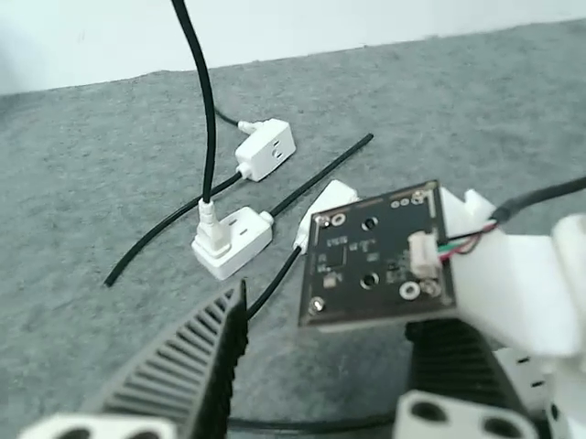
| farther object (pixel x=351, y=27 | pixel x=270, y=300) | pixel x=351, y=27 |
| measured depth of pixel x=244, y=24 | 41.9 centimetres |
| depth at pixel x=100, y=104 | 41.5 centimetres |
